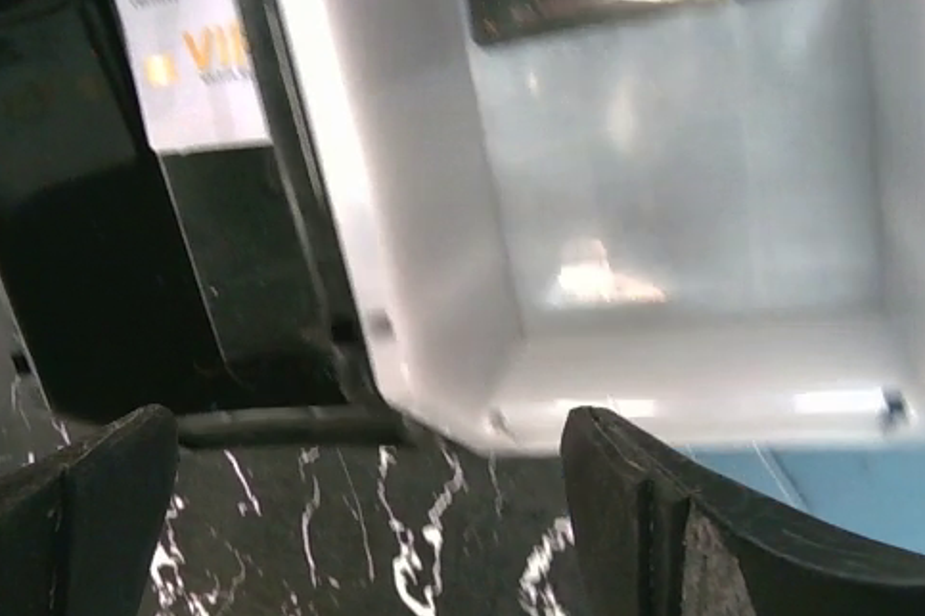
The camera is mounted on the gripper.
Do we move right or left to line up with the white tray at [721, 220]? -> Right.
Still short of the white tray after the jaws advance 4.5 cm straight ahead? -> yes
